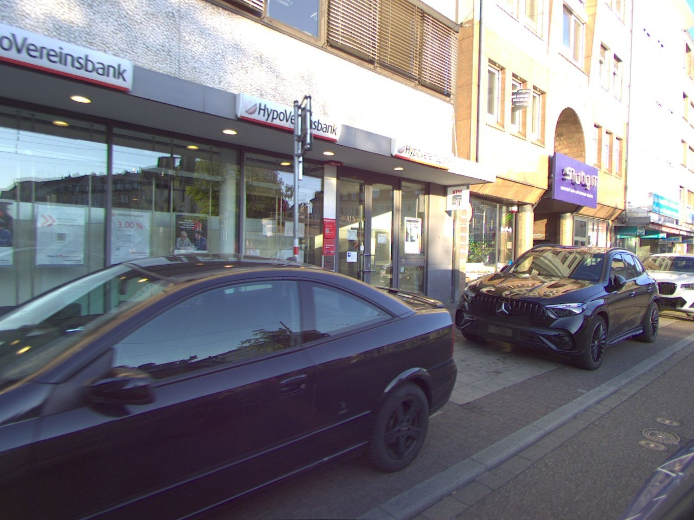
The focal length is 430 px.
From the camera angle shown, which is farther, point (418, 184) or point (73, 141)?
point (418, 184)

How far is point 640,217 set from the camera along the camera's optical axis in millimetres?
20323

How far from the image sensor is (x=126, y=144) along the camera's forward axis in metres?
7.59

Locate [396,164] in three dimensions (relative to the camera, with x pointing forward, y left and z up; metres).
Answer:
(9.13, -1.04, 1.93)

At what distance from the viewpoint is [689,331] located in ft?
29.4

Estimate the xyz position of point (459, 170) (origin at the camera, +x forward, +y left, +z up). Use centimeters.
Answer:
(955, -244, 188)

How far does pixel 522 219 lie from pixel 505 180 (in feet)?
9.19

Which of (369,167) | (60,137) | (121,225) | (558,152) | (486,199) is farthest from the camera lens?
(486,199)

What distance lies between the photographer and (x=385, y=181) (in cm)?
1001

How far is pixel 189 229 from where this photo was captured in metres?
7.42

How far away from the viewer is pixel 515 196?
14154mm

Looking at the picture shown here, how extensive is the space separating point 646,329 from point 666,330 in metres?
1.75

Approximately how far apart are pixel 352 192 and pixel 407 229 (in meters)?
3.49

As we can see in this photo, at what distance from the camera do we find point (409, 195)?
39.6 feet

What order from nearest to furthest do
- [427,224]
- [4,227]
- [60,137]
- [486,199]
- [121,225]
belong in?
[4,227] < [121,225] < [60,137] < [427,224] < [486,199]

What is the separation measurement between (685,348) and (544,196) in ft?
27.6

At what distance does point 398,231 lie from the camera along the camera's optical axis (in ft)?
34.1

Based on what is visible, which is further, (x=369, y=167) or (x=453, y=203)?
(x=453, y=203)

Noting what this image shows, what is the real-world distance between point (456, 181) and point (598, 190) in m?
9.02

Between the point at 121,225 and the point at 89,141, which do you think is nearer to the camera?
the point at 121,225

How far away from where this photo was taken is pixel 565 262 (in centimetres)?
800

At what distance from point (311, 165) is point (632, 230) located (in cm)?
1834

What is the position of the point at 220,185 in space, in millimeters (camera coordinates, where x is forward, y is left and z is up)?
(7570, 2255, 1284)
